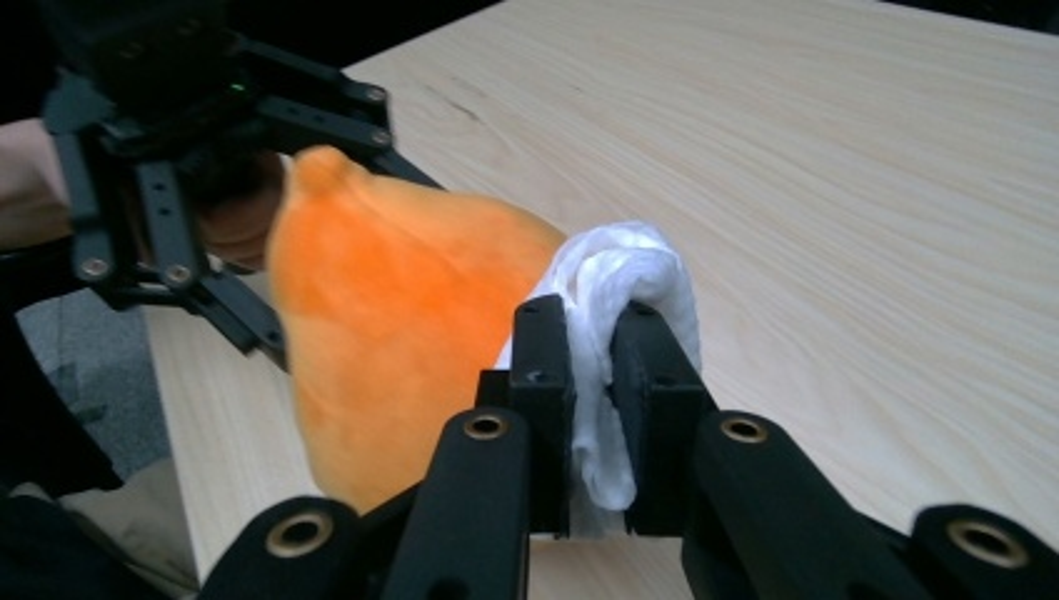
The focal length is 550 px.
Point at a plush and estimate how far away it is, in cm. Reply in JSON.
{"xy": [405, 263], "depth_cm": 12.6}
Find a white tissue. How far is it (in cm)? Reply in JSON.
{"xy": [615, 263], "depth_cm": 9.5}
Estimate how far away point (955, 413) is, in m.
0.209
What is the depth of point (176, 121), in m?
0.178
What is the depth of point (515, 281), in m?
0.127
